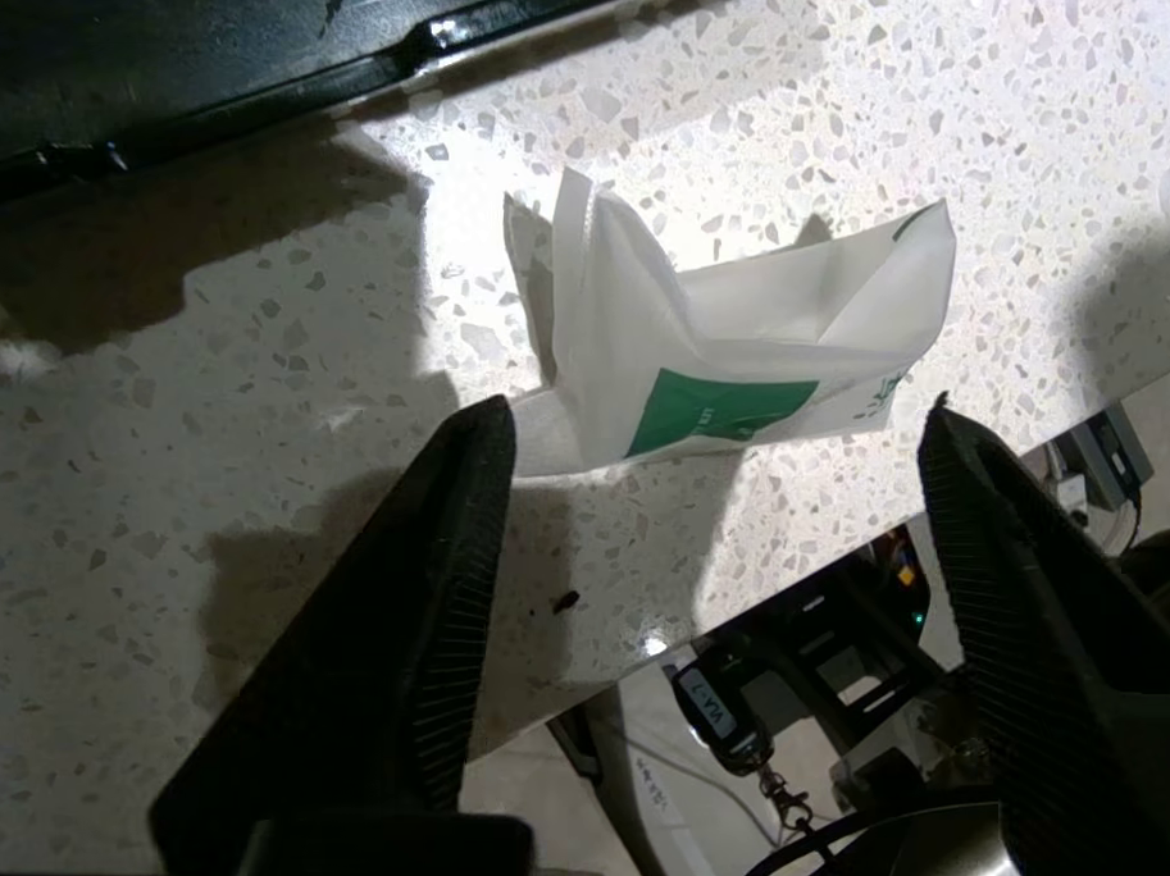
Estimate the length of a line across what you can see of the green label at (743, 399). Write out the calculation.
Physical size ≈ 2.9 cm
Opposite edges: (642, 413), (814, 390)
Size in the image = √((814 - 642)² + (413 - 390)²) = 174 px
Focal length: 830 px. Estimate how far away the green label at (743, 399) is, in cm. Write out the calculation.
Depth = focal length · physical size / size in the image = 830 · 2.9 / 174 = 13.8 cm
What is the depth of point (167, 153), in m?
0.14
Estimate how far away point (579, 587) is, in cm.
18.0
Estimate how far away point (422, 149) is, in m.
0.15
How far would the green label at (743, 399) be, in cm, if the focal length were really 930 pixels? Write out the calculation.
Depth = focal length · physical size / size in the image = 930 · 2.9 / 174 = 15.5 cm
